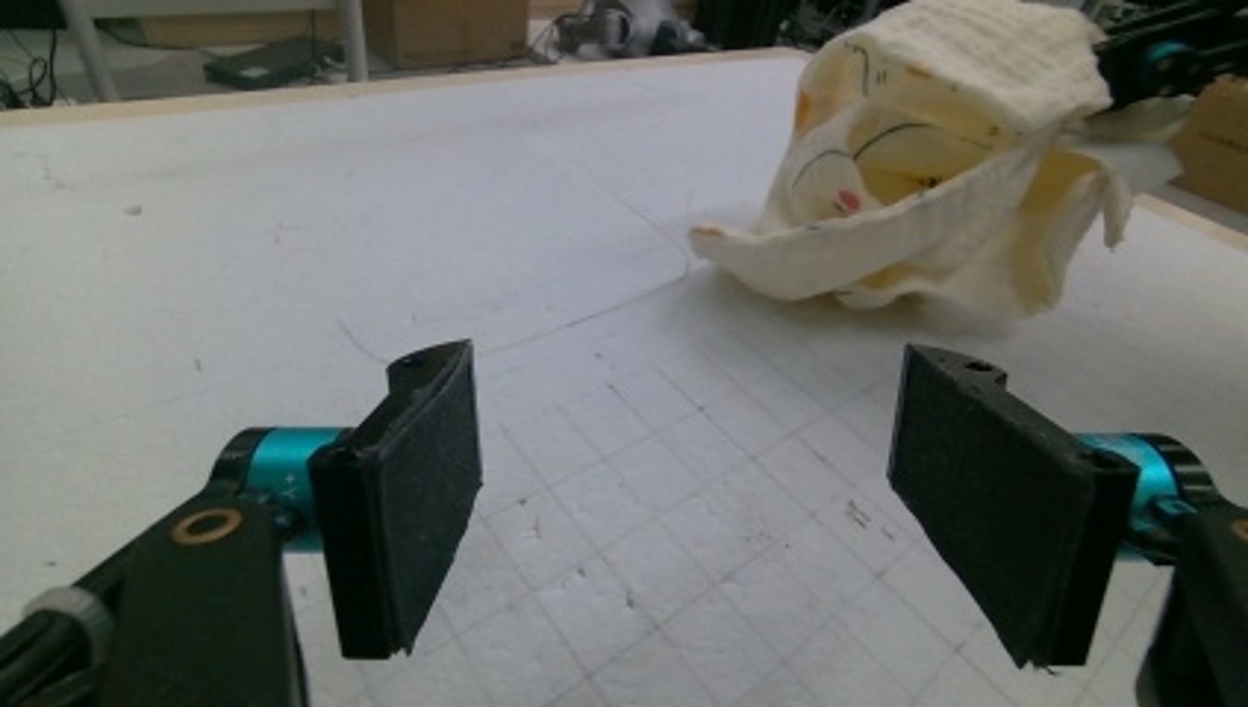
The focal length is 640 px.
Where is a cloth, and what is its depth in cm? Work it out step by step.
Location: (943, 163)
Opposite edges: (804, 73), (1069, 261)
Apparent size = sqrt((1069 - 804)**2 + (261 - 73)**2) = 325 px
True size ~ 12.2 cm
Distance = focal length * true size / apparent size = 640 * 12.2 / 325 = 24.0 cm
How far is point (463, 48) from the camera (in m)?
2.29
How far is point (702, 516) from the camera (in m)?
0.18
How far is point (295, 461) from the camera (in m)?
0.08
